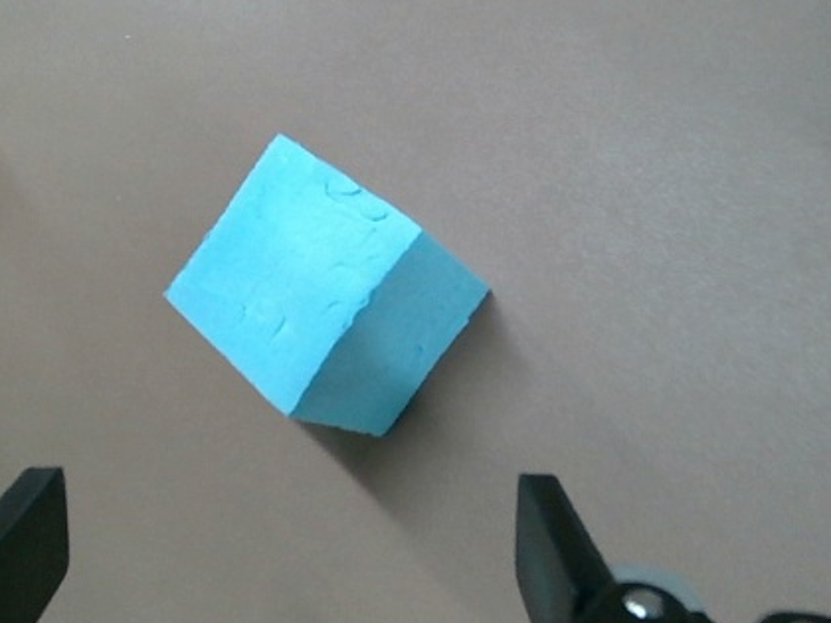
Quick check: width of the blue block?
A: 2.5cm
B: 4.5cm
C: 8.4cm

C

Along the viewing direction, how far away is the blue block?
A: 20.7cm
B: 9.6cm

A

